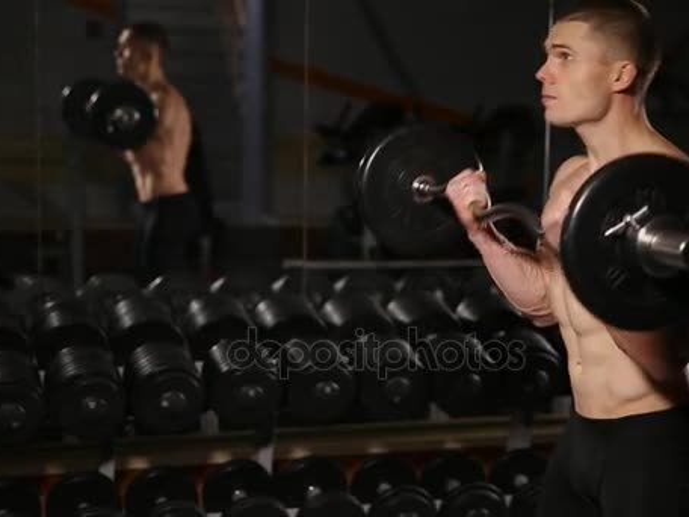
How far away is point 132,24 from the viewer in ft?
14.6

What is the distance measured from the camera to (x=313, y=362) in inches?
125

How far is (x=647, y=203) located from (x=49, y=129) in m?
3.19

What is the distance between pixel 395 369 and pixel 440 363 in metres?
0.14

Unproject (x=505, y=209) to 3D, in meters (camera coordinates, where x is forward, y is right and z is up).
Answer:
(1.78, 0.25, 0.08)

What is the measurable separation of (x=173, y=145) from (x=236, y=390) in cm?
163

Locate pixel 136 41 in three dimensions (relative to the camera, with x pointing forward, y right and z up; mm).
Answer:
(4411, -806, 841)

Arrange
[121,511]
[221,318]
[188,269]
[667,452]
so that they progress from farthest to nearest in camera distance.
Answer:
1. [188,269]
2. [221,318]
3. [121,511]
4. [667,452]

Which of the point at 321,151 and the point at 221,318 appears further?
the point at 321,151

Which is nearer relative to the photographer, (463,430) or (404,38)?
(463,430)

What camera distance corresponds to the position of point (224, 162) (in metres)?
4.66

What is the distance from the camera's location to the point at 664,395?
1.85 metres

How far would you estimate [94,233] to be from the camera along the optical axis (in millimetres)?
4435

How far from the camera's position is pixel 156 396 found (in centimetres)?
297

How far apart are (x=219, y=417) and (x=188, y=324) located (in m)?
0.46

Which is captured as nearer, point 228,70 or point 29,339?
point 29,339

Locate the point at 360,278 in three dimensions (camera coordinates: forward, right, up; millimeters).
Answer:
(4445, 62, -80)

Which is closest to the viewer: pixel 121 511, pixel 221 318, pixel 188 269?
pixel 121 511

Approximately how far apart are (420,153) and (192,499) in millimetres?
1362

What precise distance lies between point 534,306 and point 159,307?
5.41 ft

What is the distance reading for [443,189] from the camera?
2.15m

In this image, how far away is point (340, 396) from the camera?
314 cm

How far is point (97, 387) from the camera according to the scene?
9.54 ft
